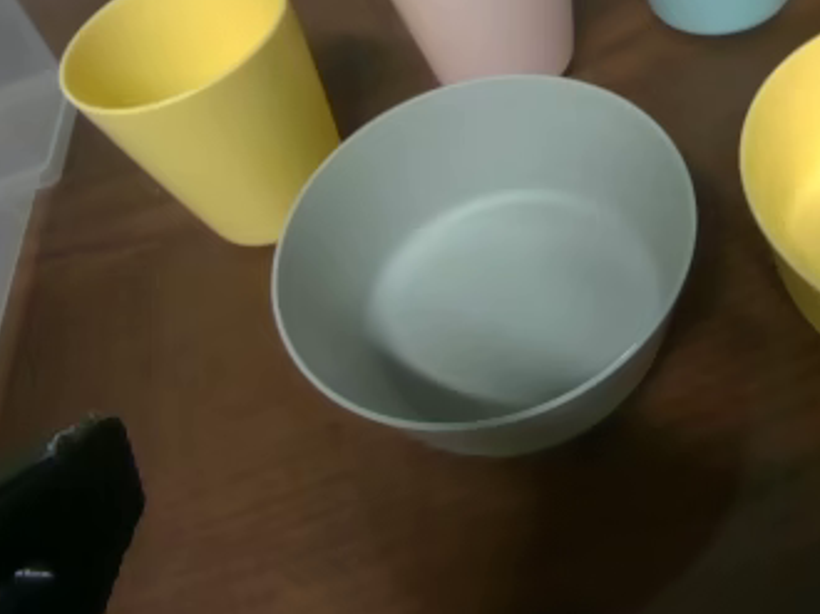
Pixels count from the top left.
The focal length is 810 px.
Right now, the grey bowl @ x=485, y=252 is 179 millimetres from the gripper tips.
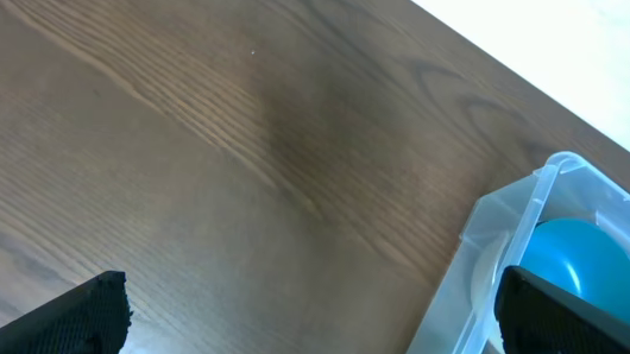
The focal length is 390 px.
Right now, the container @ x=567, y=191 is 424 millimetres from the gripper tips.
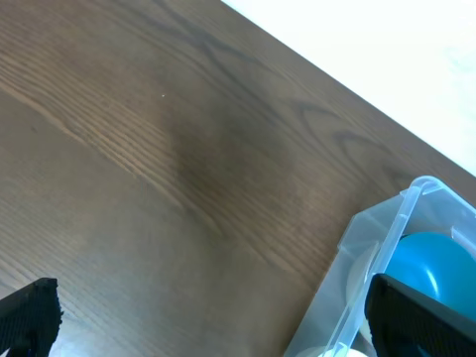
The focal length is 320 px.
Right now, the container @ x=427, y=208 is 421 millimetres from the gripper tips.
